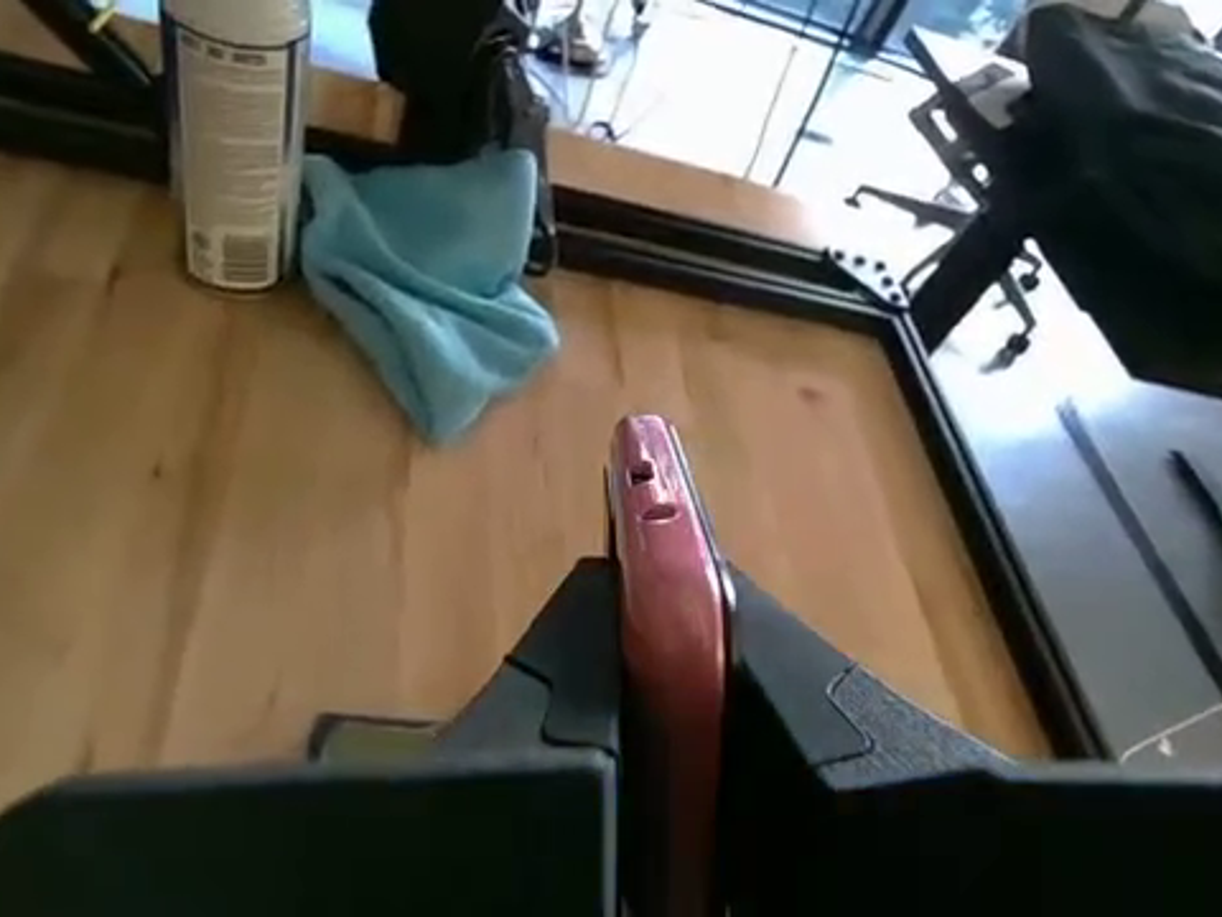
Of the two, the pink phone at [675, 584] and the microfiber cloth at [416, 238], the farther is the microfiber cloth.
A gripper closing on the microfiber cloth at [416, 238] needs an opening of about 12.0 cm.
